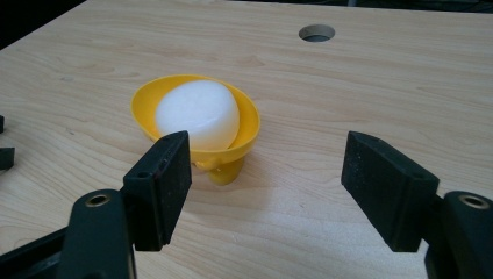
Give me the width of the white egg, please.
Edge to edge, the white egg spans 65 mm.
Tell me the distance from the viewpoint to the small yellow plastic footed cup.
The small yellow plastic footed cup sits 186 mm from the camera.
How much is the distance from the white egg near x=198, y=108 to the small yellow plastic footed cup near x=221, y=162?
The distance from the white egg near x=198, y=108 to the small yellow plastic footed cup near x=221, y=162 is 45 mm.
